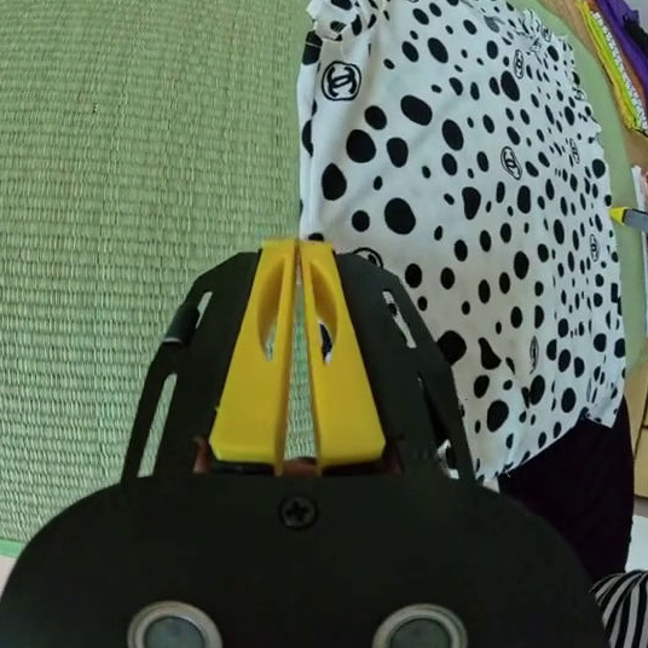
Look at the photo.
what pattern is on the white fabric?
Black spots and round logos
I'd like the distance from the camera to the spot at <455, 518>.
I'd estimate 5.4 centimetres.
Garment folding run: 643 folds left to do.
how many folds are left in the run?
643 folds
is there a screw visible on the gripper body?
Yes, there is.
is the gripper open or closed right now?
The gripper looks closed, with its fingertips together.
